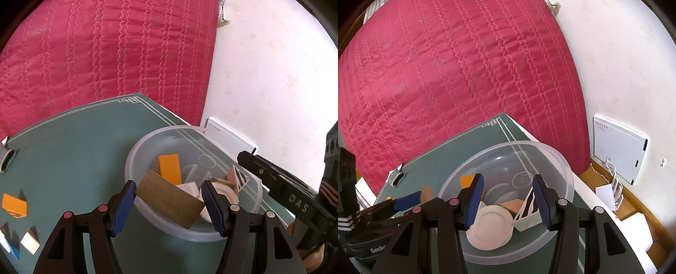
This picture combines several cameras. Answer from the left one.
[request] Give me the difference in range between the surface at (222, 60) and the red quilted cloth at (106, 53), the first being farther.
[reply] ~0.294m
[request] Work out how far the flat brown wooden board at (169, 200) is from the camera's viewpoint.
[reply] ~0.105m
[request] Does the camera see the surface at (249, 61) at a greater distance than the surface at (258, 172)? Return a boolean.
[reply] True
